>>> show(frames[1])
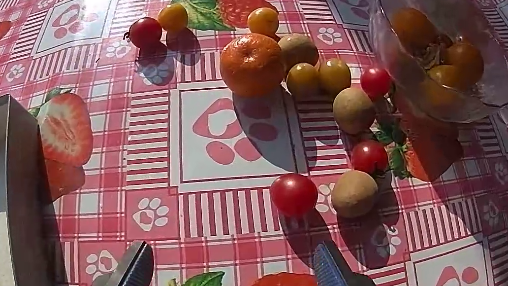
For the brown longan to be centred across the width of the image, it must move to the left.
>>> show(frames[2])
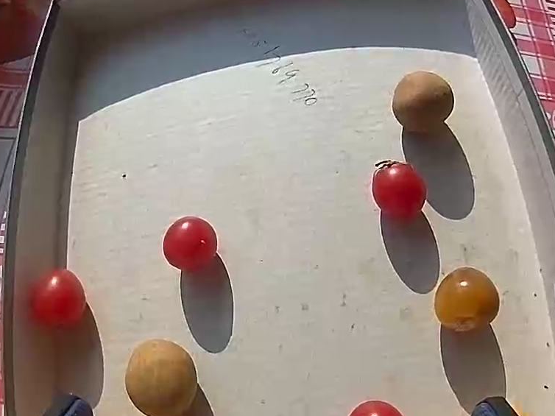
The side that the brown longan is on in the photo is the left.
